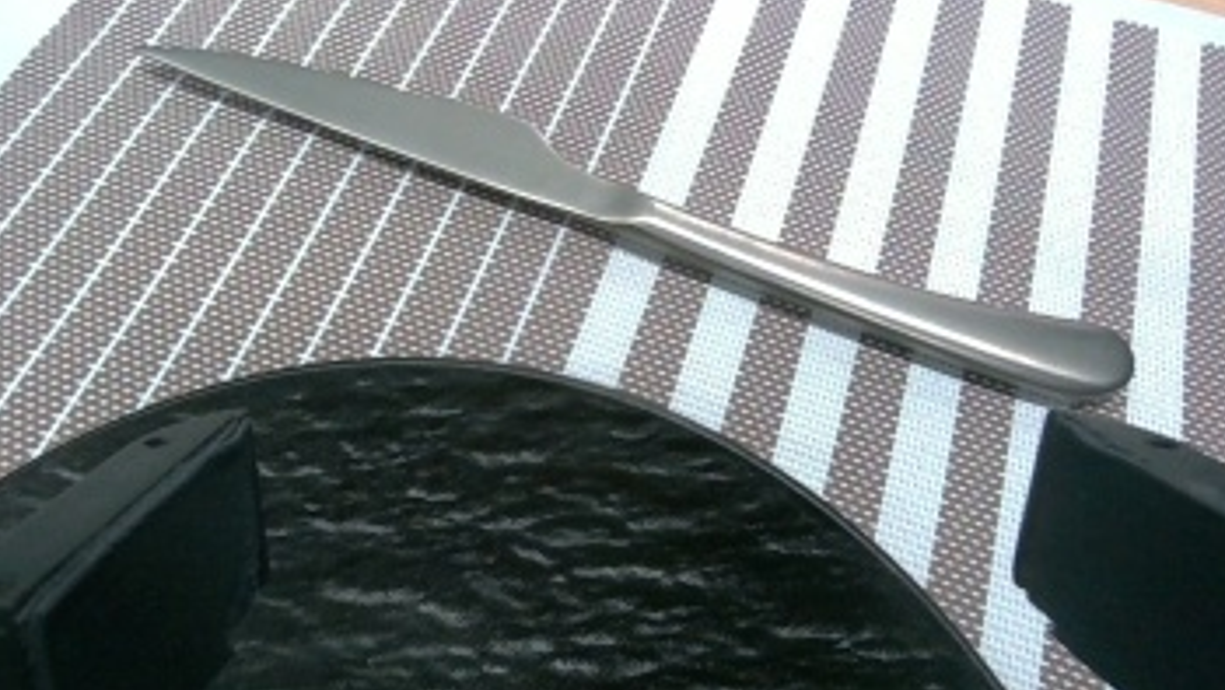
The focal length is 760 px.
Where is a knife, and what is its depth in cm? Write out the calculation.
Pixel: (1058, 359)
Edge pixels: (190, 50), (1123, 380)
Span in pixels = sqrt((1123 - 190)**2 + (380 - 50)**2) = 990 px
Actual span ~ 22.2 cm
Distance from the camera = focal length * actual span / span in pixels = 760 * 22.2 / 990 = 17.0 cm
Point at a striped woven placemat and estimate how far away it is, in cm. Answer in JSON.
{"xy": [1013, 134], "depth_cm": 18.5}
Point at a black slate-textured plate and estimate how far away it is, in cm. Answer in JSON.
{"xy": [575, 621], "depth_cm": 12.3}
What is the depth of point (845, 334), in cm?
16.2
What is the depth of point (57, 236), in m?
0.165
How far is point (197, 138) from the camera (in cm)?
17.7
